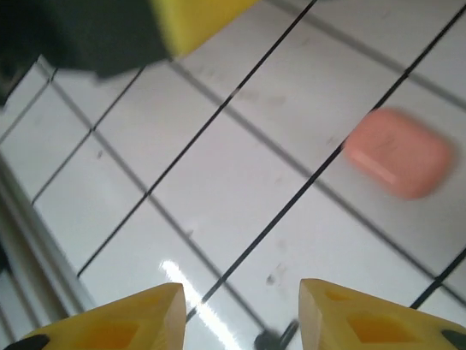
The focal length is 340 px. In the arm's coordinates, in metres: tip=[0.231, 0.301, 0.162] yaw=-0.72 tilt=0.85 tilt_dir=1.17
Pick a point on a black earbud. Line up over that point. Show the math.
Black earbud: pixel (274, 342)
Going straight down, the gripper lands at: (316, 292)
Offset right in the image ≈ -0.031 m
Offset up in the image ≈ -0.033 m
Image right, in the arm's axes = (cos(yaw), sin(yaw)) = (cos(-0.72), sin(-0.72)) = (0.752, -0.659)
Image up, in the arm's axes = (-sin(yaw), cos(yaw)) = (0.659, 0.752)
Move = offset right × image right + offset up × image up = -0.031 × (0.752, -0.659) + (-0.033) × (0.659, 0.752) = (-0.045, -0.004) m
Target = tip + move = (0.231, 0.301) + (-0.045, -0.004) = (0.186, 0.297) m
Length of the move = √((-0.045)² + (-0.004)²) = 0.045 m
Lined up before the move (within 0.02 m)? 0.045 ≥ 0.02, so no
